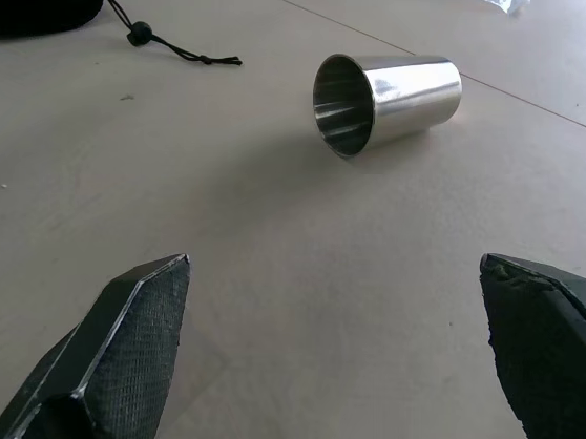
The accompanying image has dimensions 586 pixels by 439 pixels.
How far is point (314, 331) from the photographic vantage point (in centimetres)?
16.7

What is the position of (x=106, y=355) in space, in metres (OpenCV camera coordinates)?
(-0.028, 0.020, 0.061)

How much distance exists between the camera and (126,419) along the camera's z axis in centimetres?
6.5

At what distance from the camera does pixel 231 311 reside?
170mm

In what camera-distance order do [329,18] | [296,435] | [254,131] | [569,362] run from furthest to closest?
[329,18] > [254,131] > [296,435] > [569,362]

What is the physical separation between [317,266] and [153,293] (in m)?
0.119

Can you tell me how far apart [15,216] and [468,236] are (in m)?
0.223

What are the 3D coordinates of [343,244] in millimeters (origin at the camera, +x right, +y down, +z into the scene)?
(25, 12, 202)

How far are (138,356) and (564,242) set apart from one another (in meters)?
0.223

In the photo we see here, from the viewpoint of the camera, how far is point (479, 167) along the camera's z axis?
0.825ft

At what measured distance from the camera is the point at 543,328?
73mm

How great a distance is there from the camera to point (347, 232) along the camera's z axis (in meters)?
0.207

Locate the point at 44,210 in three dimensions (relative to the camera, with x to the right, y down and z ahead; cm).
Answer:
(-12.0, -0.4, 19.9)

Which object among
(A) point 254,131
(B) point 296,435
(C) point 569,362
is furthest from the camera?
(A) point 254,131

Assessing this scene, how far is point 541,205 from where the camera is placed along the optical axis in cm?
23.4

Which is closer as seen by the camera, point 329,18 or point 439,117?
point 439,117

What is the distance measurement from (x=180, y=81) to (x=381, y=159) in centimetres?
14.8

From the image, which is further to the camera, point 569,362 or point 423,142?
point 423,142

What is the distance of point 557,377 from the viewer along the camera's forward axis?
69 mm

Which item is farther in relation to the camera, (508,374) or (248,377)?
(248,377)

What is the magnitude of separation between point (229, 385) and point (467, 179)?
0.177 meters

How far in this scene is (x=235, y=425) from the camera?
0.141 metres

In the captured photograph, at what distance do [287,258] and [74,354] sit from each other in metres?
0.136
